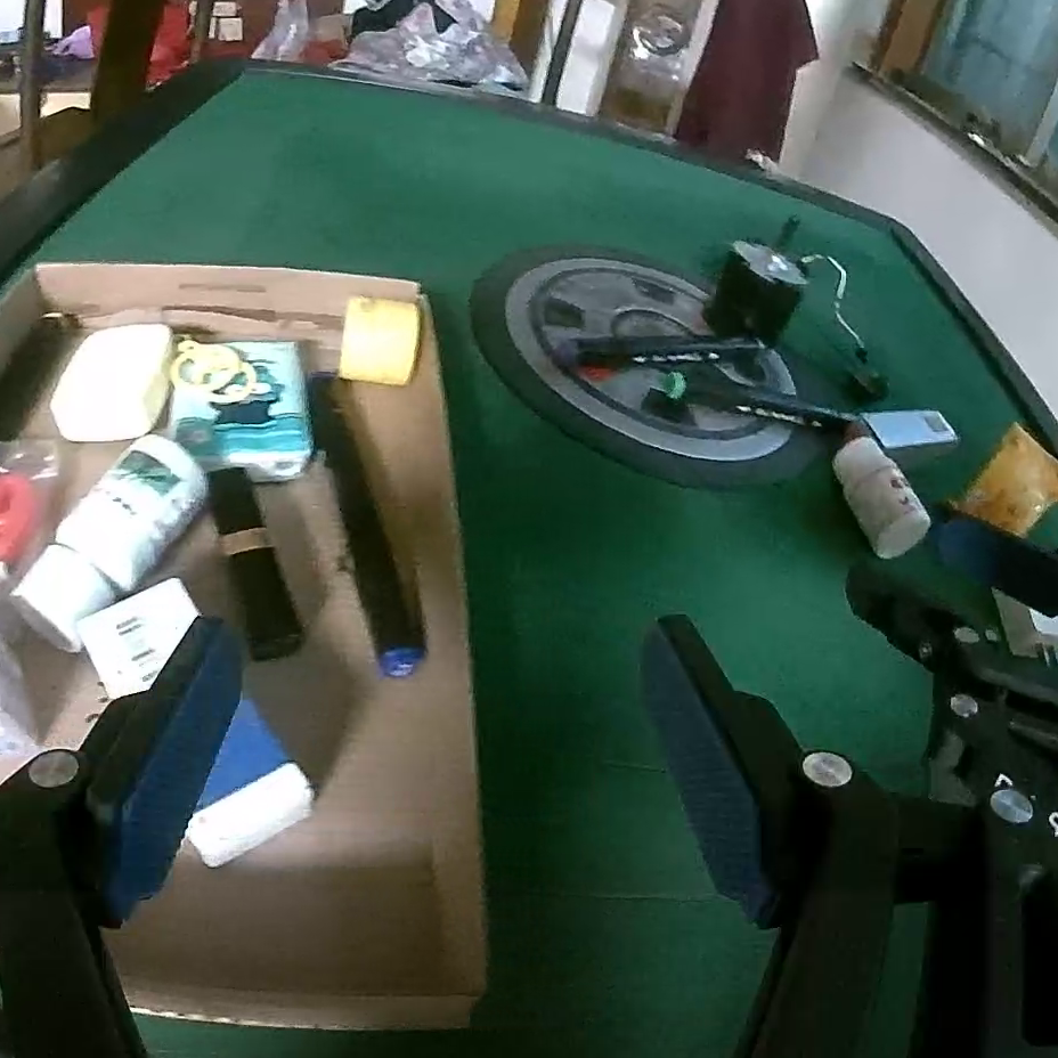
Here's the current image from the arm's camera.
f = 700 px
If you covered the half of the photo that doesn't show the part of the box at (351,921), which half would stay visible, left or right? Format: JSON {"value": "left"}
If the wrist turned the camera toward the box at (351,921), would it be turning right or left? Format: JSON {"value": "left"}
